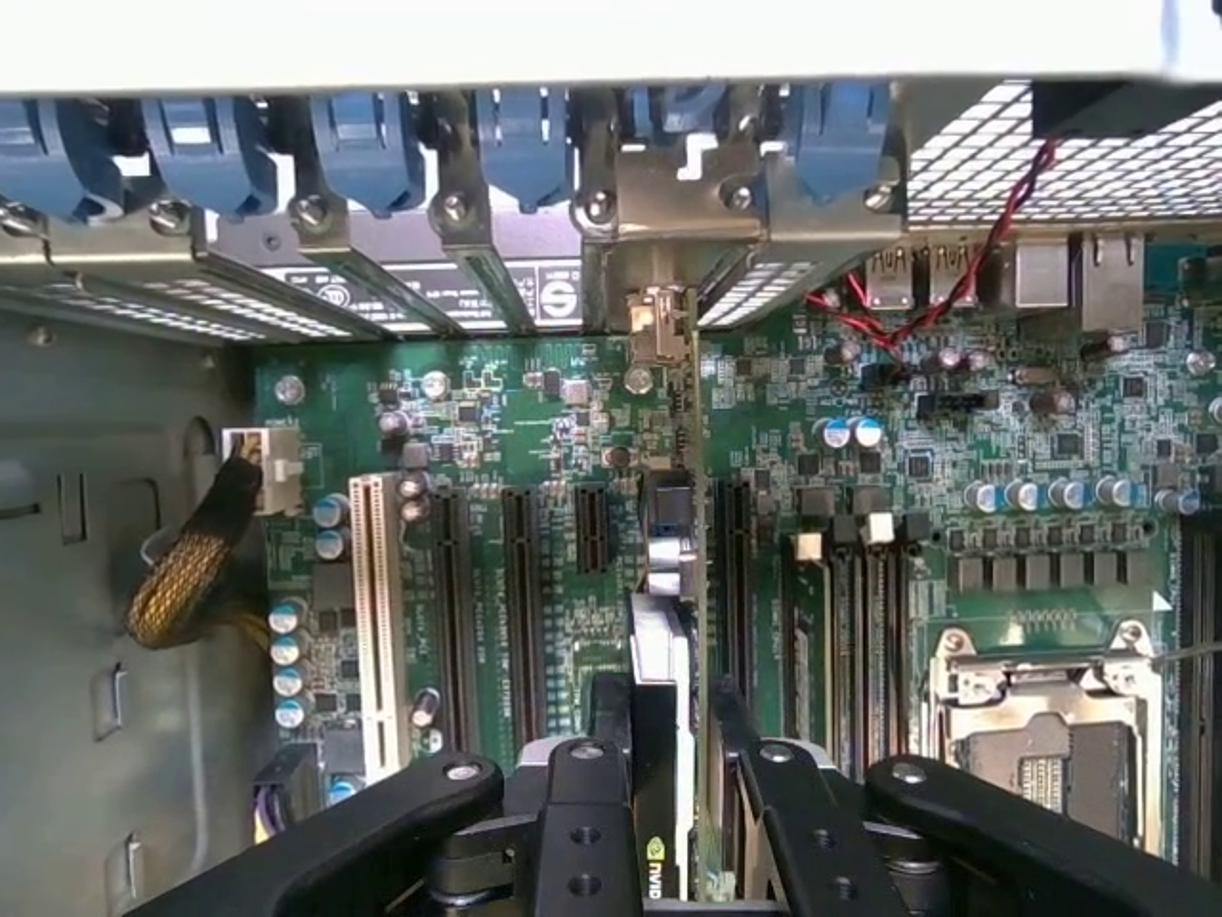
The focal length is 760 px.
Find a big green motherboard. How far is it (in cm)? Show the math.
Position in the image: (940, 549)
Edges: (270, 553), (1180, 553)
Span in the image = 1180 - 270 = 910 px
Physical span ≈ 27.1 cm
Distance from the camera = focal length × physical span / span in the image = 760 × 27.1 / 910 = 22.6 cm
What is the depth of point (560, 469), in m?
0.22
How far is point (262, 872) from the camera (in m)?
0.08
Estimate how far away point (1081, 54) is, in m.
0.07
